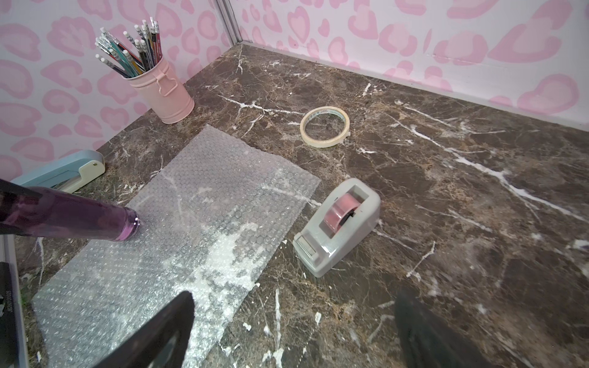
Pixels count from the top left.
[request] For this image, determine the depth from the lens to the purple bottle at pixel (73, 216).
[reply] About 26.3 cm
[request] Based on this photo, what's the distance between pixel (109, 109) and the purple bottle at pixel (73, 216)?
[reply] About 44.0 cm
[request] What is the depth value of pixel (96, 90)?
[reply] About 53.1 cm
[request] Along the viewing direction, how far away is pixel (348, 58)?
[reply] About 49.3 cm
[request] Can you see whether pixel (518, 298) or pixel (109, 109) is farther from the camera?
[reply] Pixel (109, 109)
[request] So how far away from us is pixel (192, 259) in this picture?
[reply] About 30.7 cm
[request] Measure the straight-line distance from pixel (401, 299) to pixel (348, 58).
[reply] About 52.7 cm
